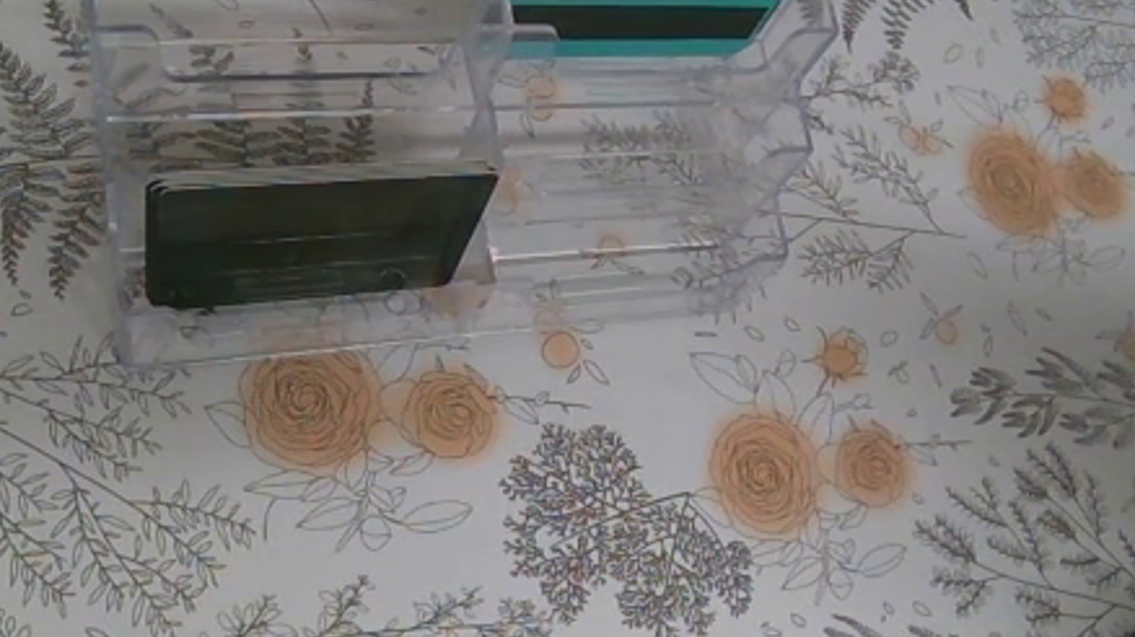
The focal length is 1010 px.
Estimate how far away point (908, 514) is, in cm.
33.5
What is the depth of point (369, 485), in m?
0.285
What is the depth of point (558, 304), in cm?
31.7
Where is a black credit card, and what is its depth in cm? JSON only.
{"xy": [247, 239], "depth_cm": 25.5}
